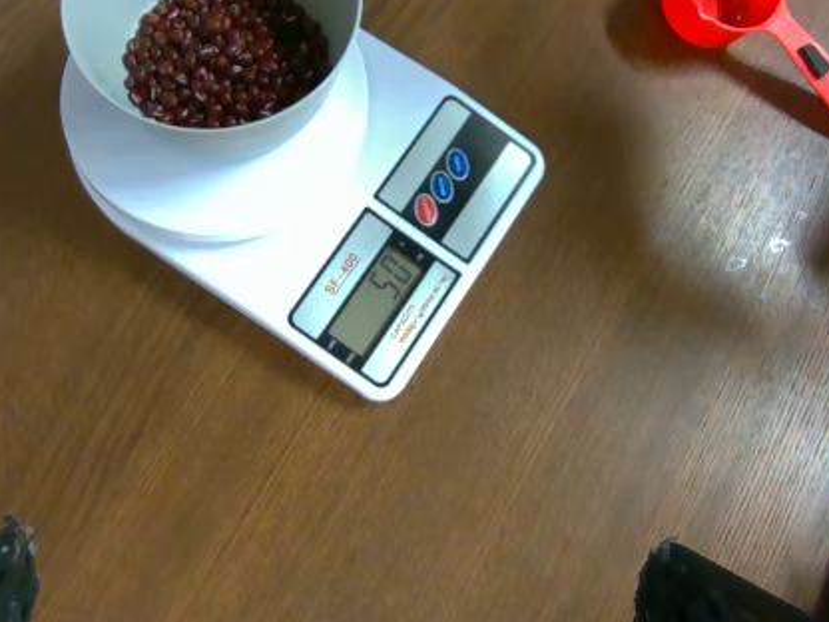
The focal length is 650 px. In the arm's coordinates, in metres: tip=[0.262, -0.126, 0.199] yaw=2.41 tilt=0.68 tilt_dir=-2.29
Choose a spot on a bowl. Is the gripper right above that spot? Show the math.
Bowl: pixel (96, 20)
Spot straight below the gripper: (348, 516)
Gap right in the image ~ -0.108 m
Gap up in the image ~ 0.203 m
Image right, in the arm's axes = (cos(yaw), sin(yaw)) = (cos(2.41), sin(2.41)) = (-0.744, 0.668)
Image up, in the arm's axes = (-sin(yaw), cos(yaw)) = (-0.668, -0.744)
Move = gap right * image right + gap up * image up = -0.108 * (-0.744, 0.668) + 0.203 * (-0.668, -0.744) = (-0.055, -0.223) m
Target = tip + move = (0.262, -0.126) + (-0.055, -0.223) = (0.207, -0.349) m
Distance to move = sqrt((-0.055)**2 + (-0.223)**2) = 0.230 m
Lined up (within 0.02 m)? 0.230 >= 0.02, so no
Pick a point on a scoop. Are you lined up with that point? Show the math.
Scoop: pixel (716, 16)
Spot straight below the gripper: (348, 516)
Gap right in the image ~ 0.195 m
Gap up in the image ~ 0.261 m
Image right, in the arm's axes = (cos(yaw), sin(yaw)) = (cos(2.41), sin(2.41)) = (-0.744, 0.668)
Image up, in the arm's axes = (-sin(yaw), cos(yaw)) = (-0.668, -0.744)
Move = gap right * image right + gap up * image up = 0.195 * (-0.744, 0.668) + 0.261 * (-0.668, -0.744) = (-0.319, -0.064) m
Target = tip + move = (0.262, -0.126) + (-0.319, -0.064) = (-0.057, -0.190) m
Distance to move = sqrt((-0.319)**2 + (-0.064)**2) = 0.325 m
Lined up (within 0.02 m)? 0.325 >= 0.02, so no
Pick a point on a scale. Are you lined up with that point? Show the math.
Scale: pixel (339, 232)
Spot straight below the gripper: (348, 516)
Gap right in the image ~ -0.005 m
Gap up in the image ~ 0.130 m
Image right, in the arm's axes = (cos(yaw), sin(yaw)) = (cos(2.41), sin(2.41)) = (-0.744, 0.668)
Image up, in the arm's axes = (-sin(yaw), cos(yaw)) = (-0.668, -0.744)
Move = gap right * image right + gap up * image up = -0.005 * (-0.744, 0.668) + 0.130 * (-0.668, -0.744) = (-0.083, -0.100) m
Target = tip + move = (0.262, -0.126) + (-0.083, -0.100) = (0.179, -0.226) m
Distance to move = sqrt((-0.083)**2 + (-0.100)**2) = 0.130 m
Lined up (within 0.02 m)? 0.130 >= 0.02, so no
